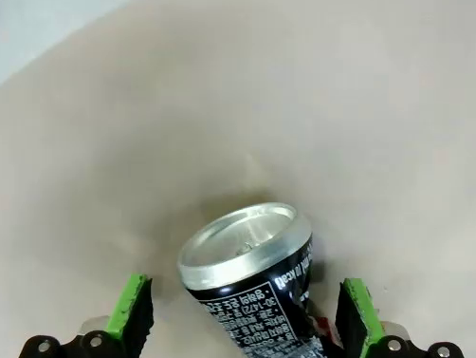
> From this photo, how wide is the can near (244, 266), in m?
~0.046 m
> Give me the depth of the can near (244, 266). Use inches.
~4.5 in
